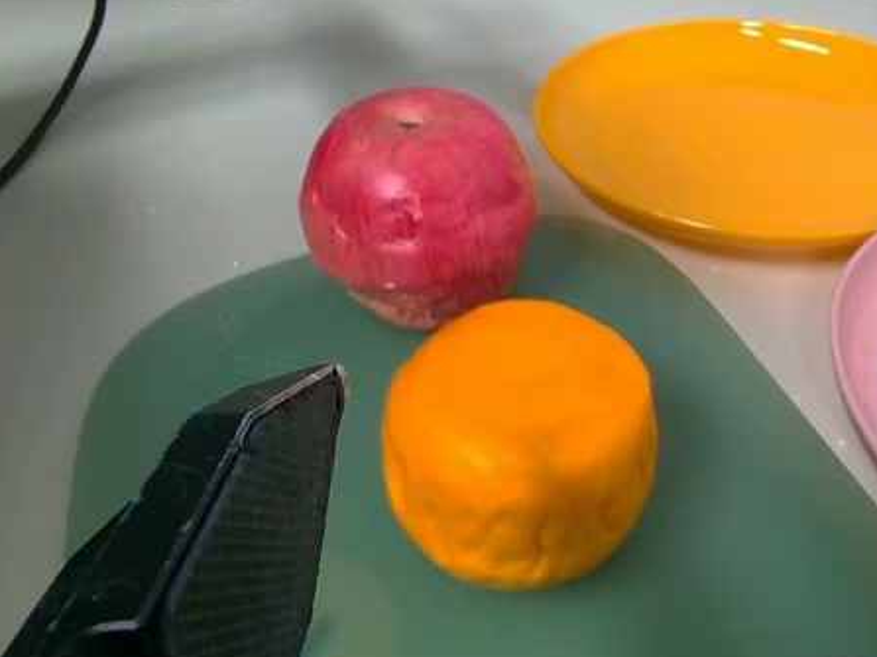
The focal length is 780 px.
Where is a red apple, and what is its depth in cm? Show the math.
Pixel: (419, 191)
Endpoints: (311, 252), (523, 158)
Span in pixels = sqrt((523 - 311)^2 + (252 - 158)^2) = 232 px
True span: about 7.4 cm
Depth = focal length * true span / span in pixels = 780 * 7.4 / 232 = 24.9 cm
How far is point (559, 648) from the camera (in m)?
0.19
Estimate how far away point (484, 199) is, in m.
0.23
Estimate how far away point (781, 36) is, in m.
0.42
